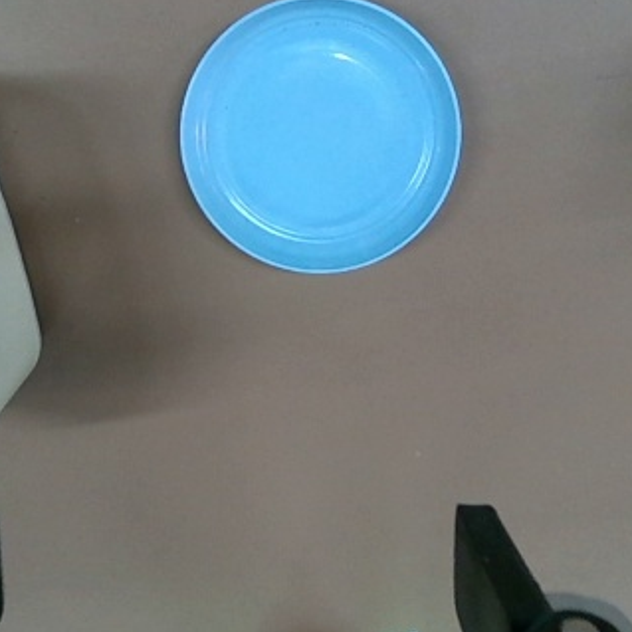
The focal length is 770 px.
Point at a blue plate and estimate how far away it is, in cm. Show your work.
Position in the image: (321, 115)
Edges: (181, 133), (460, 133)
Apparent size = 460 − 181 = 279 px
Physical size ≈ 19.7 cm
Distance from the camera = focal length × physical size / apparent size = 770 × 19.7 / 279 = 54.4 cm
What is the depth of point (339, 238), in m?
0.57
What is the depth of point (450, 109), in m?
0.54
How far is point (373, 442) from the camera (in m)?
0.63
